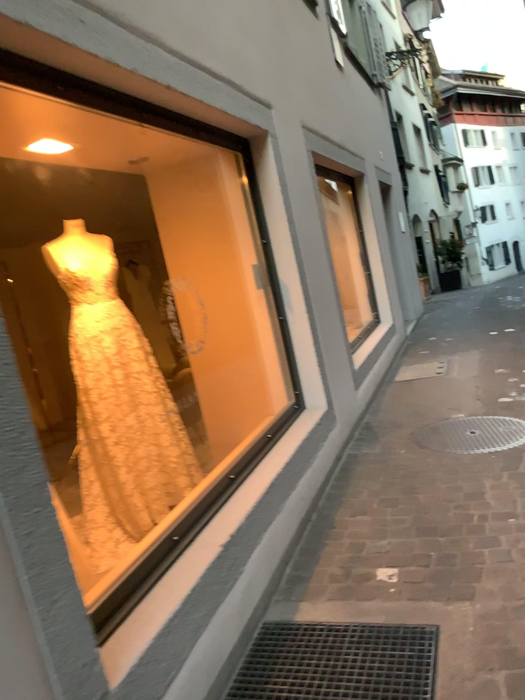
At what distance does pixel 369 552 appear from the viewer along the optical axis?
2.53 meters

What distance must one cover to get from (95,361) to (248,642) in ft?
5.52

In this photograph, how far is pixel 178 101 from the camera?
7.84 feet

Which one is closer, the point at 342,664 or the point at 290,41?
the point at 342,664

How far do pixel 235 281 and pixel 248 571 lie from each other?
188 cm

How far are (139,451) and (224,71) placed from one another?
203 cm

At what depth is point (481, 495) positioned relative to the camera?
279 centimetres

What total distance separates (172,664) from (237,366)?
218cm

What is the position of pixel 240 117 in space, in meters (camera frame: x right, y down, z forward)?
(-0.11, -1.18, 3.04)

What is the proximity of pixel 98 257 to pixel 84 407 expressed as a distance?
0.83 metres

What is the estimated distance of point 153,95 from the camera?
223 cm

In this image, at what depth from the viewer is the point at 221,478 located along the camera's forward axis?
2672 mm

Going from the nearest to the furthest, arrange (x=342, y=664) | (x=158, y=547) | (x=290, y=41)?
(x=342, y=664) < (x=158, y=547) < (x=290, y=41)

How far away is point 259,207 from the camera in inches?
139

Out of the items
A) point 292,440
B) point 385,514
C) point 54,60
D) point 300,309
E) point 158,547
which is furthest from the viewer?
point 300,309

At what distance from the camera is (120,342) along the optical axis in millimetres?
3195

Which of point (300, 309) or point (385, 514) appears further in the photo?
point (300, 309)

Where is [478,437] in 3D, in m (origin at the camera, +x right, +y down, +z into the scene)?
(1.32, 0.58, 3.53)

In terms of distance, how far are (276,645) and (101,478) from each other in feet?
5.13

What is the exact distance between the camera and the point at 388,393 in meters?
4.98

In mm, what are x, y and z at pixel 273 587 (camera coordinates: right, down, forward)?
(50, 1008, 2377)

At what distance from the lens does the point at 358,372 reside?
458cm

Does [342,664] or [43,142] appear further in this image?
[43,142]
